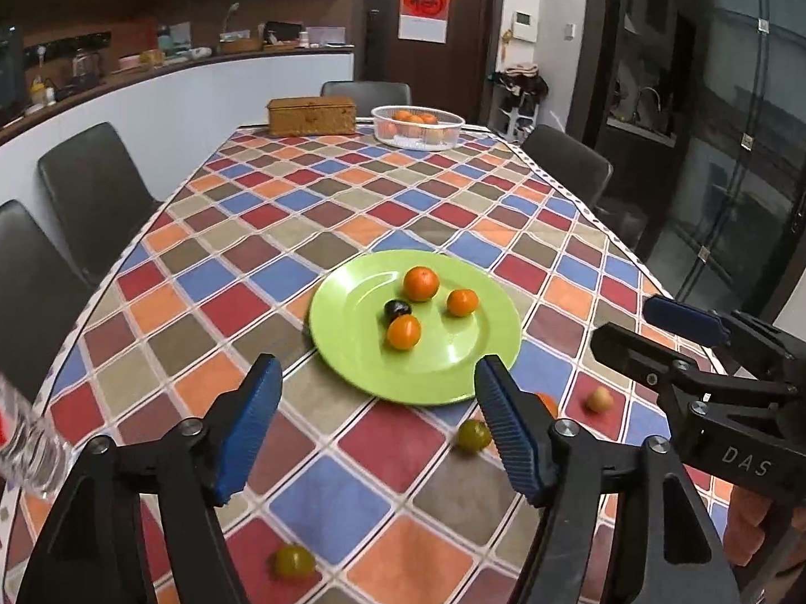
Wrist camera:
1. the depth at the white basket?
33 inches
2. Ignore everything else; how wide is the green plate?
8 inches
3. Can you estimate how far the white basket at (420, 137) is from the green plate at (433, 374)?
27 inches
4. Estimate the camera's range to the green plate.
12 inches
